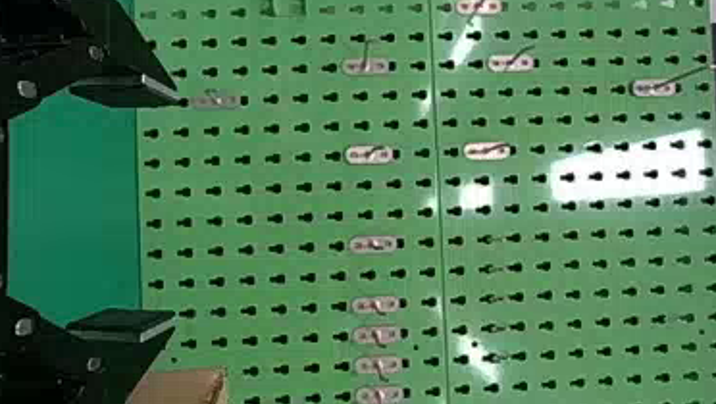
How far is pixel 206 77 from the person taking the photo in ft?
2.545

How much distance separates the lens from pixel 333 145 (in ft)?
2.565

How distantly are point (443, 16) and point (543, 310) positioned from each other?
1.952ft

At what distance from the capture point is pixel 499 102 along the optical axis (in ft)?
2.617

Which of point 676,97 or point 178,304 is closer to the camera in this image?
point 178,304

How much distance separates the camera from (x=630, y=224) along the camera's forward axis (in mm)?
801

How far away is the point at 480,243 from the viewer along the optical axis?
79.0 cm

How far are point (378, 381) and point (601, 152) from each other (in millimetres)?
613

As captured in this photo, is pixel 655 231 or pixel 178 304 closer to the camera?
pixel 178 304

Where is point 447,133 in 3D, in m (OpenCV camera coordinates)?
(0.169, -0.130, 0.791)

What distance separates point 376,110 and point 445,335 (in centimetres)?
44.4

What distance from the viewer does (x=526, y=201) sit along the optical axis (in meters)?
0.794

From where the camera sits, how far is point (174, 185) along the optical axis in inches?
30.24

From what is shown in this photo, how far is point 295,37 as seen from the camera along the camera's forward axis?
788 mm

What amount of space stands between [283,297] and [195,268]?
0.172 meters

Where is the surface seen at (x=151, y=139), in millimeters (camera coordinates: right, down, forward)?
(-385, -116, 768)

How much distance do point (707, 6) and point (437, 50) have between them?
21.57 inches

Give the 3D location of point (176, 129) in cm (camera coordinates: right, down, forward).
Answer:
(-34.0, -13.5, 77.2)

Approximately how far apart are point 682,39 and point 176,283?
1.082 m

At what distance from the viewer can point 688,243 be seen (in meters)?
0.804
